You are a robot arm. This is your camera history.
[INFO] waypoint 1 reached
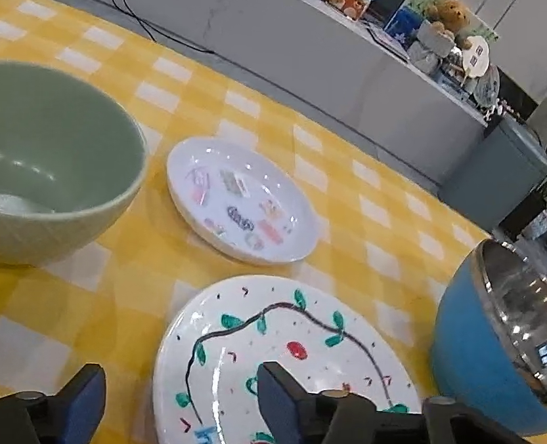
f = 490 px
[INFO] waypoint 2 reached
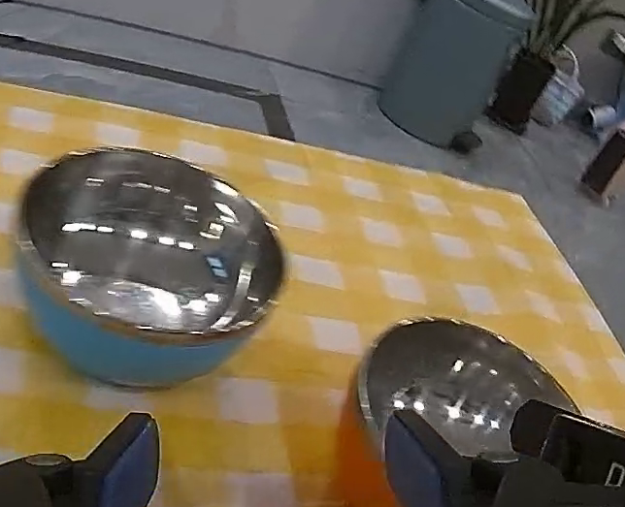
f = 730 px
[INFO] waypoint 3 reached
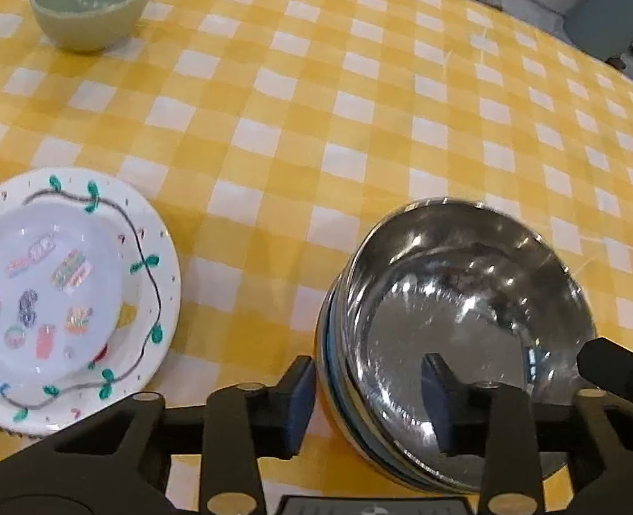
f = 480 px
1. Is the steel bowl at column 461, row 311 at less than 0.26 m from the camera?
Yep.
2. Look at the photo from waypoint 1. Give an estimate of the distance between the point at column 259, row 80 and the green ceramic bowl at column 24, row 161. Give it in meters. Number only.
1.348
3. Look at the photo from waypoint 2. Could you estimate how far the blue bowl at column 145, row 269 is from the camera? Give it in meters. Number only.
0.331
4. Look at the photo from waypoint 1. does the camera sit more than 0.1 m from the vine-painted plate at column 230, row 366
Yep.
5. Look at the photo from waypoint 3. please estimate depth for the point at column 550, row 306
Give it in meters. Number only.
0.186
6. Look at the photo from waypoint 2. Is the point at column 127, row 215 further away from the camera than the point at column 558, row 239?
Nope.
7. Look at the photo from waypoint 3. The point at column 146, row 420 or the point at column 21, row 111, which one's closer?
point at column 146, row 420
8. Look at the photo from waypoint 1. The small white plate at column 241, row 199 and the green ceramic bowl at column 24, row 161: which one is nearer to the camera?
green ceramic bowl
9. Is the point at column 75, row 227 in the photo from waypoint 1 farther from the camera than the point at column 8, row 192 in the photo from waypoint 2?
Nope.
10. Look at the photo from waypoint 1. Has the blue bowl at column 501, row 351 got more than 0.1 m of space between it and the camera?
Yep.
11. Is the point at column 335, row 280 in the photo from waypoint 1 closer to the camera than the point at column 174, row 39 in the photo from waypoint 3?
Yep.
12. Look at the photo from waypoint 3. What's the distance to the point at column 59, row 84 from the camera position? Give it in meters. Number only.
0.281
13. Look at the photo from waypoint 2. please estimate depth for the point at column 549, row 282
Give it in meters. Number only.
0.543
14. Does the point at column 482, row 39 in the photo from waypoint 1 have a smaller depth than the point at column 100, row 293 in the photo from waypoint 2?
Nope.
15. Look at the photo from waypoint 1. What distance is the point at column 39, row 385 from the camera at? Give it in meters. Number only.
0.145
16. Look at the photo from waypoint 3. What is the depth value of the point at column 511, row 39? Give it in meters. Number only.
0.451
